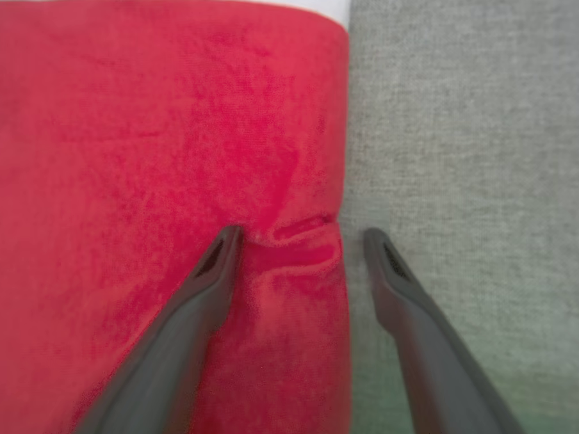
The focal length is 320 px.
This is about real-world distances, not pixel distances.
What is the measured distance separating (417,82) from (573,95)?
0.04m

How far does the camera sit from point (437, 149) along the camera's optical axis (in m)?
0.09

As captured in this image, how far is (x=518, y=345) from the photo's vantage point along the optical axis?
0.264 feet

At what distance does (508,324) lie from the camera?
0.08 m

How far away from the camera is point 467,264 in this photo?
0.284 feet

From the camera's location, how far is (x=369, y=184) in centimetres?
9.7

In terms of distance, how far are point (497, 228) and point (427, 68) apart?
0.06 metres

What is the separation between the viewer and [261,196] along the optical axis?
0.10 metres

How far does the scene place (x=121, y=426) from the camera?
53 millimetres

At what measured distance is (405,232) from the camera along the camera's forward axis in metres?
0.09

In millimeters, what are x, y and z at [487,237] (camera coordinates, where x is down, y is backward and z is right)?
(6, -86, 57)

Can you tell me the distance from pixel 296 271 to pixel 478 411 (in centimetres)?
5.5

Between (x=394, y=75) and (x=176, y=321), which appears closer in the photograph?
(x=176, y=321)

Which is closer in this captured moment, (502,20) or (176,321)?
(176,321)

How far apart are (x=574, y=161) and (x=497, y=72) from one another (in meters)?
0.04

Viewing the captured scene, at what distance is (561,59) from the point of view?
8.8 cm

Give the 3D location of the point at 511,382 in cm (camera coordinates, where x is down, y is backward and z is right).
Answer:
(4.5, -8.0, 6.0)

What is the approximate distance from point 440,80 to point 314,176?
0.05m

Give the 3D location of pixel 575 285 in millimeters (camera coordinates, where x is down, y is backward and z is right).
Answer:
(19, -79, 78)

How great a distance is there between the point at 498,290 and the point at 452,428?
0.05 meters

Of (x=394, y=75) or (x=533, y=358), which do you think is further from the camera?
(x=394, y=75)
